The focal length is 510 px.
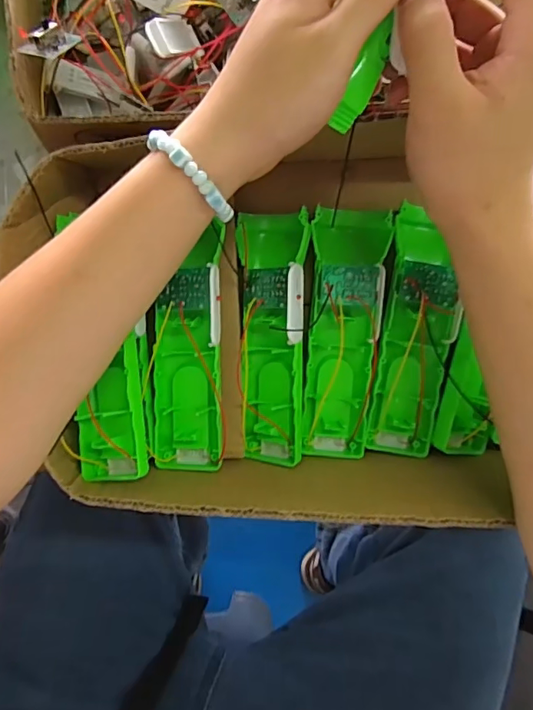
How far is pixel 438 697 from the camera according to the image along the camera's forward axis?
1.574ft

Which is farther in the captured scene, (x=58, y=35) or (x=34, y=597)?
(x=34, y=597)

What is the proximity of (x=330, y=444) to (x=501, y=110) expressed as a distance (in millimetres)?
225

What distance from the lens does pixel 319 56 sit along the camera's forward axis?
201mm

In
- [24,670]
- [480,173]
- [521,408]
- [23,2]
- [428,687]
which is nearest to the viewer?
[480,173]

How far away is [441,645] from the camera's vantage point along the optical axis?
1.620 feet

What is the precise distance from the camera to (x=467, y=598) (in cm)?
53.1

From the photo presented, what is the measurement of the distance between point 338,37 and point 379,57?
3.7 centimetres

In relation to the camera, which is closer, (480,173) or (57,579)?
(480,173)

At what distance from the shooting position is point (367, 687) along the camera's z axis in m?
0.48

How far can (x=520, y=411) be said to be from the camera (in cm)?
25.6

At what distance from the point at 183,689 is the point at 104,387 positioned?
0.987 ft

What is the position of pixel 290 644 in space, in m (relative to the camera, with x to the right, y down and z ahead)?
(0.019, 0.260, 0.502)

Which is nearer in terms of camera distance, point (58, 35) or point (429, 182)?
point (429, 182)

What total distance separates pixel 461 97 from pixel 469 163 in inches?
1.09

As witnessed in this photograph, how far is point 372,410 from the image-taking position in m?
0.34

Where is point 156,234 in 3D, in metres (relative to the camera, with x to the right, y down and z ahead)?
(-0.052, -0.057, 0.228)

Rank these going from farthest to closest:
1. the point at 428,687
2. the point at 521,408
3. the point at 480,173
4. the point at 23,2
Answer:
the point at 428,687
the point at 23,2
the point at 521,408
the point at 480,173

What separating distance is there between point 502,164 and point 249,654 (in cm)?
46.7

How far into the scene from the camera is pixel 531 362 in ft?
0.80

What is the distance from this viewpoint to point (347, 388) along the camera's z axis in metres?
0.35

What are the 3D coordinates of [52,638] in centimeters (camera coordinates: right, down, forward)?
(-18.5, 23.9, 45.0)

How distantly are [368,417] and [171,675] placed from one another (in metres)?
0.29
